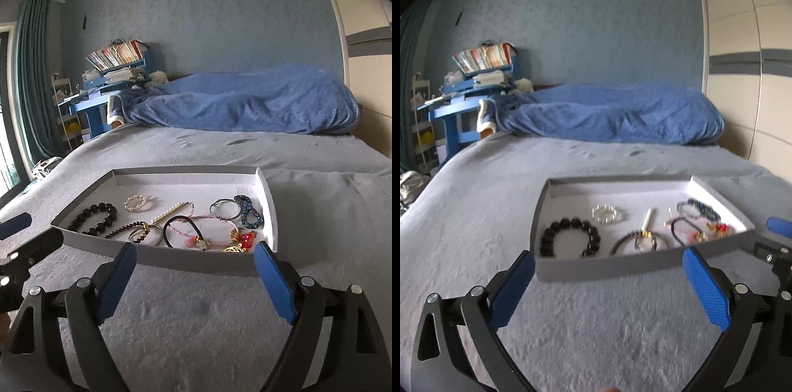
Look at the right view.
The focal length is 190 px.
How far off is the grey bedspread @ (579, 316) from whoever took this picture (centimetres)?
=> 13.8 cm
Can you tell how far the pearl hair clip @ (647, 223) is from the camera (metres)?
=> 0.259 m
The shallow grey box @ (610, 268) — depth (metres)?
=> 0.166 m
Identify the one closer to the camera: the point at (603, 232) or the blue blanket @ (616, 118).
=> The point at (603, 232)
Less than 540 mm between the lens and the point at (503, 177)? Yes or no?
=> Yes
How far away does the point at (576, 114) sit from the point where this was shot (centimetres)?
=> 88.8 cm
